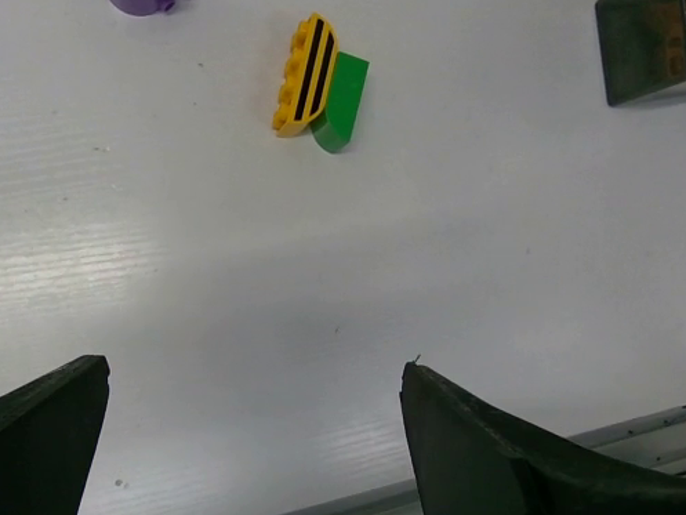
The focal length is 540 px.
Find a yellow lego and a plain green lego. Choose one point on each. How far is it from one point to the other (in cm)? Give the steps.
Yellow lego: pixel (302, 93), depth ≈ 29.8 cm
Plain green lego: pixel (333, 127), depth ≈ 30.3 cm
Offset across the image ≈ 2.5 cm
Depth offset = 30.3 − 29.8 = 0.5 cm
Total distance = √(offset across the image² + depth offset²) = √(2.5² + 0.5²) = 2.5 cm
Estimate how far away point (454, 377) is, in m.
0.362
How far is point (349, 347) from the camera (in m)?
0.345
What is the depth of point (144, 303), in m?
0.317
